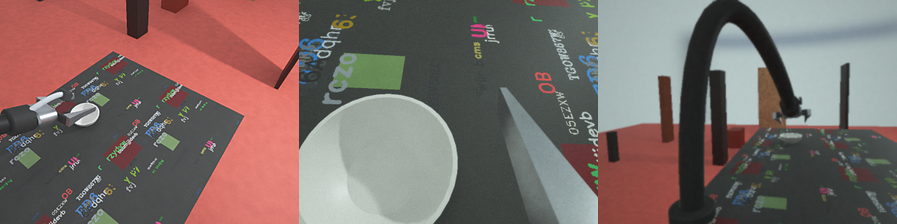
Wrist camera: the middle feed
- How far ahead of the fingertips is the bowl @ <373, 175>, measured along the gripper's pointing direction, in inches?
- About 1.3 inches.
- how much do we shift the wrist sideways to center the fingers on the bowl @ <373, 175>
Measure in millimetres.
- From here, 27 millimetres left.
